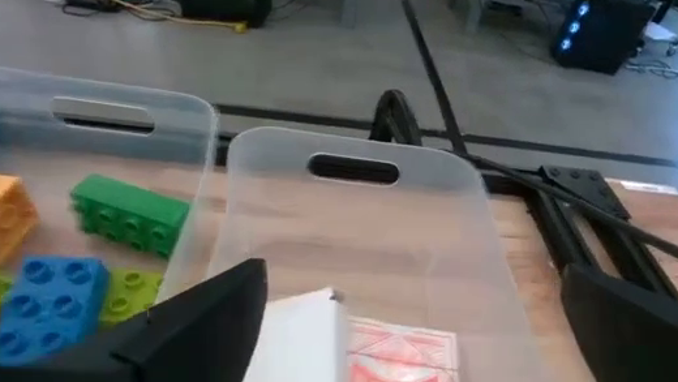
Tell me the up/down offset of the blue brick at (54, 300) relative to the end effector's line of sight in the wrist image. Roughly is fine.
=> Down: 2 inches.
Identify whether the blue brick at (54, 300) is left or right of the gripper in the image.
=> Left.
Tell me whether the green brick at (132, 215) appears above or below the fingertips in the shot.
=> Above.
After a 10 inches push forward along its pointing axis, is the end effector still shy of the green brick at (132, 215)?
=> No.
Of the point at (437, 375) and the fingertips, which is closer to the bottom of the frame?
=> The point at (437, 375).
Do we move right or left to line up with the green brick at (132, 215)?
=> Left.
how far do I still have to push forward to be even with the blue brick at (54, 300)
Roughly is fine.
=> ~3 inches.
